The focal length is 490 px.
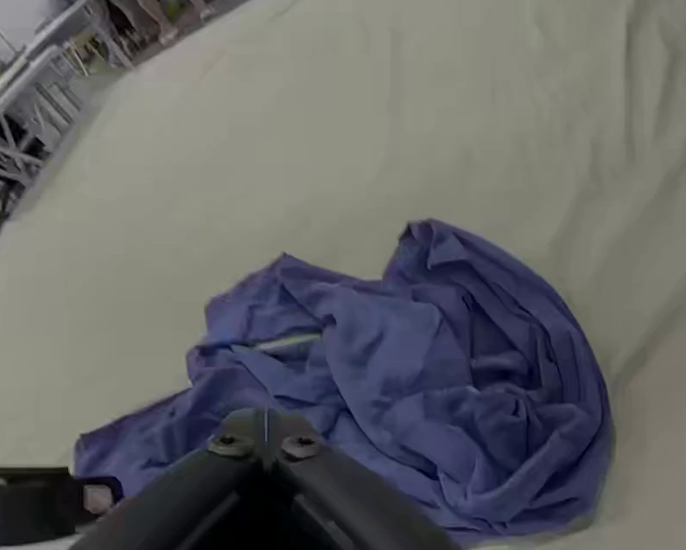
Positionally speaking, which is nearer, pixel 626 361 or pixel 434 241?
pixel 626 361

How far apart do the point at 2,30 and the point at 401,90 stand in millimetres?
9405

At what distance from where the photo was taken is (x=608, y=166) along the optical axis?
1.324ft

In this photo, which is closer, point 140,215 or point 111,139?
point 140,215

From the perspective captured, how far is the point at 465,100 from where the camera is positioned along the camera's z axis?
548 mm

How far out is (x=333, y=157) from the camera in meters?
0.61

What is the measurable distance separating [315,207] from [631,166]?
13.45 inches

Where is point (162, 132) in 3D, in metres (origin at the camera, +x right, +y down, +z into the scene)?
(-0.373, -0.293, 0.943)

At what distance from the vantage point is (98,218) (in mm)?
845

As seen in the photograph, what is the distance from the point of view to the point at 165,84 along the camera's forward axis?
3.772ft

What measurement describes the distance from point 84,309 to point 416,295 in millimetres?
521

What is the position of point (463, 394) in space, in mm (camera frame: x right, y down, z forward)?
(80, 79, 314)

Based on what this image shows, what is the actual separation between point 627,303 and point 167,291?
51.4 centimetres

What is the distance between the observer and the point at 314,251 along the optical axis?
1.721ft

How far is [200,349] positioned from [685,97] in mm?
558

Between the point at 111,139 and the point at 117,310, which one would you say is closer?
the point at 117,310

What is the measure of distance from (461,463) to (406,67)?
538 millimetres

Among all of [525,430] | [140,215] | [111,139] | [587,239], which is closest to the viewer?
[525,430]

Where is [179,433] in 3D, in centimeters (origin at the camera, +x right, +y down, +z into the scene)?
(-14.6, 15.1, 42.7)

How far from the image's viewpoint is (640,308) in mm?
327

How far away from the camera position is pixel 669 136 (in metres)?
0.39

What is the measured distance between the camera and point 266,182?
2.112 ft

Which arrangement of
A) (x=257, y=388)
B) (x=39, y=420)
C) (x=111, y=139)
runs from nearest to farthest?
(x=257, y=388), (x=39, y=420), (x=111, y=139)
